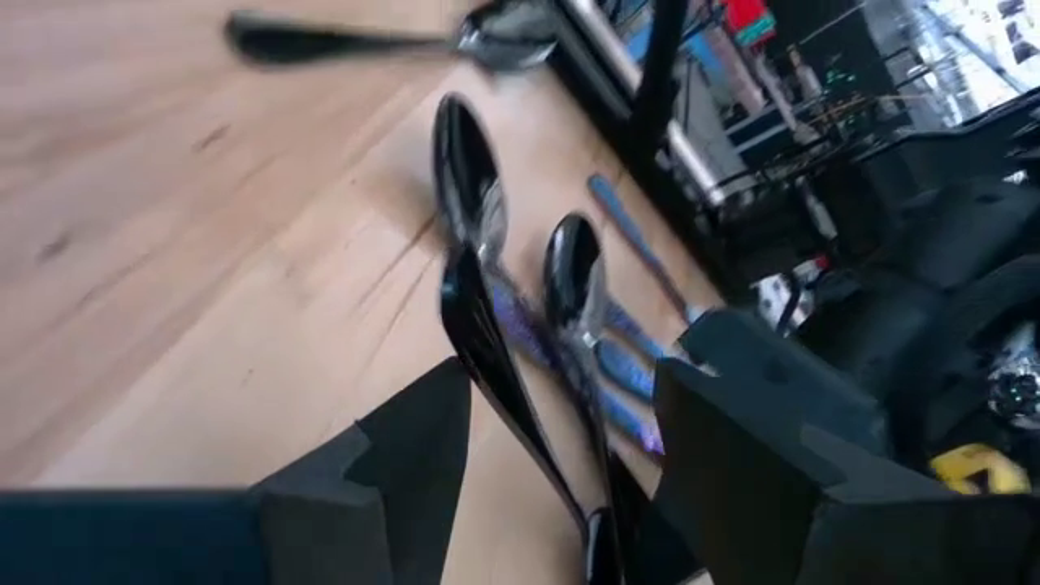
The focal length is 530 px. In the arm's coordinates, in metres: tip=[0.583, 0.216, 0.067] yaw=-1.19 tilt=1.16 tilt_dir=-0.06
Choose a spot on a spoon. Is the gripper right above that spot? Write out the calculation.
Spoon: pixel (504, 38)
Where the gripper would land: (376, 461)
Offset right in the picture ≈ 0.024 m
Offset up in the picture ≈ 0.230 m
Picture right, in the arm's axes = (cos(yaw), sin(yaw)) = (cos(-1.19), sin(-1.19)) = (0.372, -0.928)
Picture up, in the arm's axes = (-sin(yaw), cos(yaw)) = (0.928, 0.372)
Move = offset right × picture right + offset up × picture up = 0.024 × (0.372, -0.928) + 0.230 × (0.928, 0.372) = (0.222, 0.063) m
Goal = tip + move = (0.583, 0.216) + (0.222, 0.063) = (0.805, 0.279) m
Distance to move = √(0.222² + 0.063²) = 0.231 m
Lined up (within 0.02 m)? 0.231 ≥ 0.02, so no
